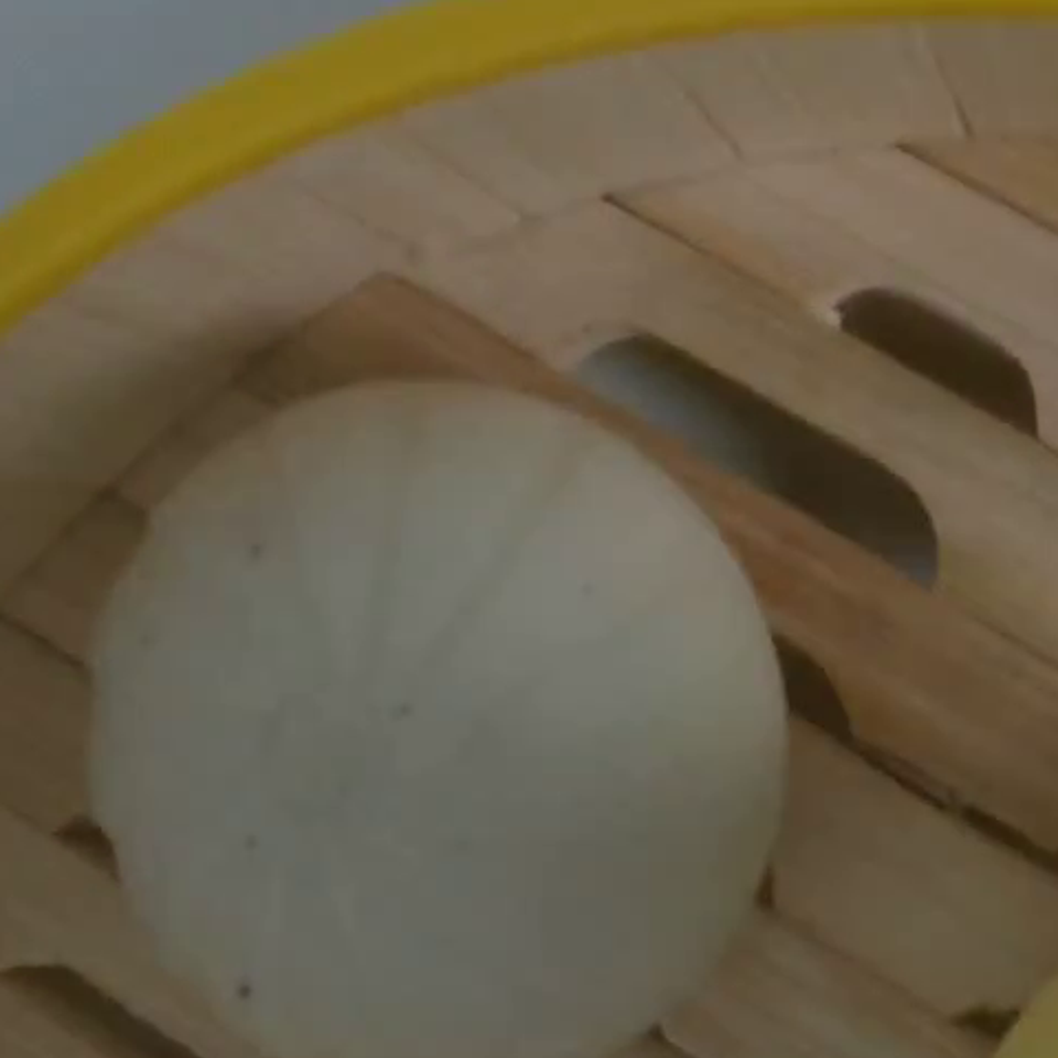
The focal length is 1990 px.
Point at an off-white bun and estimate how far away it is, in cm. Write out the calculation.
Location: (437, 730)
Opposite edges: (93, 740), (783, 740)
Size in pixels = 783 − 93 = 690 px
Physical size ≈ 5.2 cm
Distance = focal length × physical size / size in pixels = 1990 × 5.2 / 690 = 15.0 cm
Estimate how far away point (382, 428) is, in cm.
14.5
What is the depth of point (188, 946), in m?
0.151
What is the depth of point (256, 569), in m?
0.142
